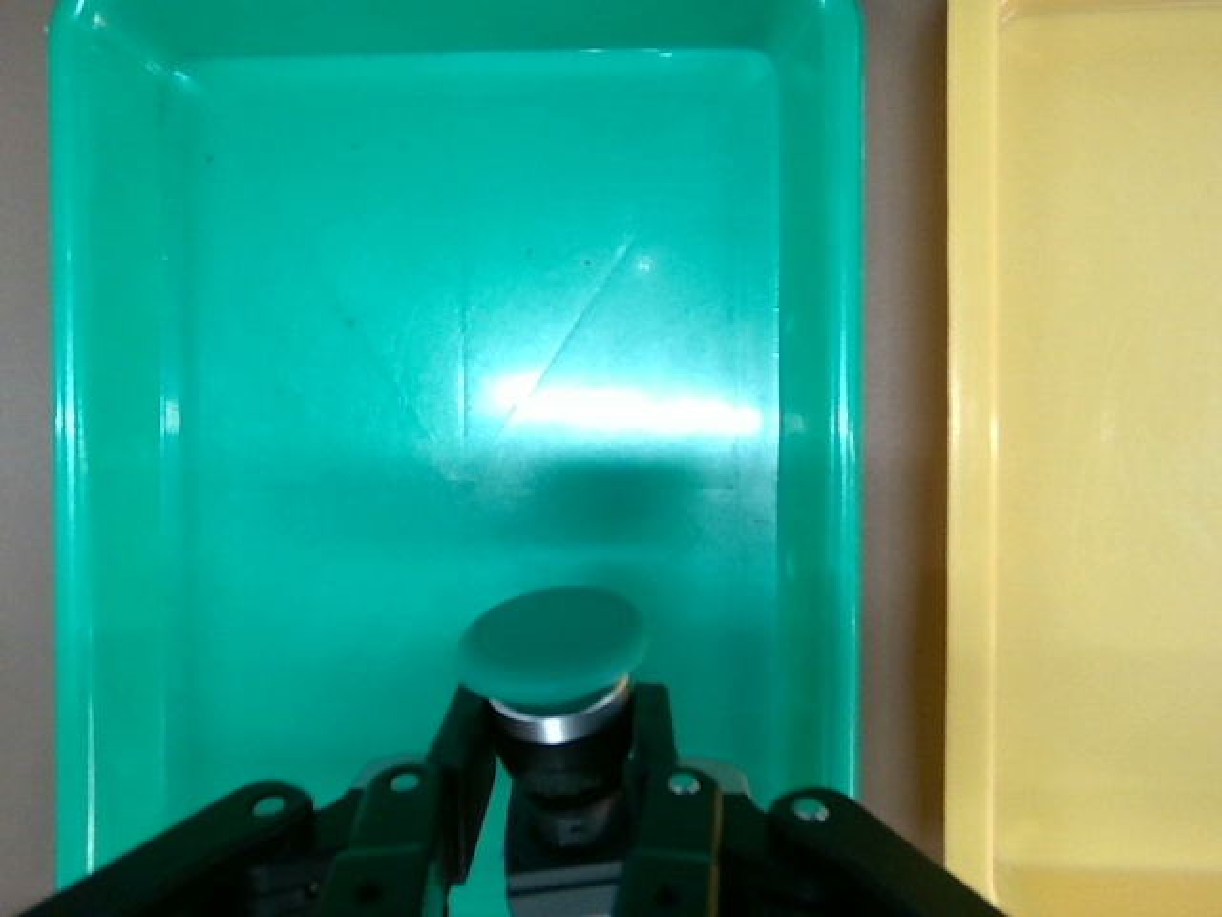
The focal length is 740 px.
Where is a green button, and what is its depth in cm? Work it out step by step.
Pixel: (548, 648)
Endpoints: (461, 647), (644, 647)
Size in the image = 644 − 461 = 183 px
Real size ≈ 3.8 cm
Depth = focal length × real size ÷ size in the image = 740 × 3.8 ÷ 183 = 15.4 cm
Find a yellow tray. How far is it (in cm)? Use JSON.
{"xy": [1083, 725], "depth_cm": 24.4}
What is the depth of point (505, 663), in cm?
14.3
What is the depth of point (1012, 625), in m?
0.245
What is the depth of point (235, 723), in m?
0.255
